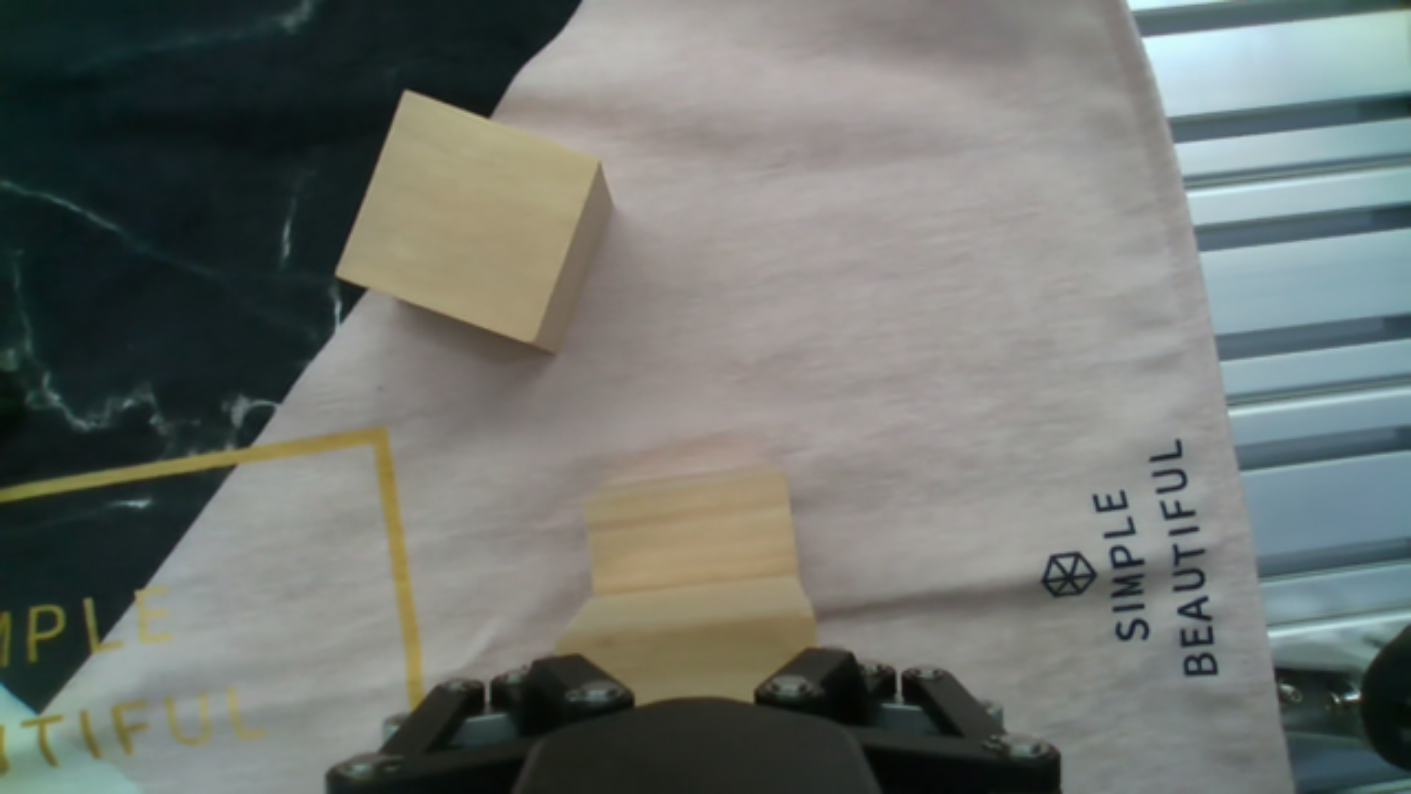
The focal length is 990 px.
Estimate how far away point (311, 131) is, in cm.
34.7
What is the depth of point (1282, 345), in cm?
35.8
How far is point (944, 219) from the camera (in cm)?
35.2
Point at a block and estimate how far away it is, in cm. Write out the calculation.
Pixel: (488, 201)
Opposite edges: (447, 314), (513, 129)
Apparent size = √((513 − 447)² + (314 − 129)²) = 196 px
True size ≈ 5.7 cm
Distance from the camera = focal length × true size ÷ apparent size = 990 × 5.7 ÷ 196 = 28.8 cm
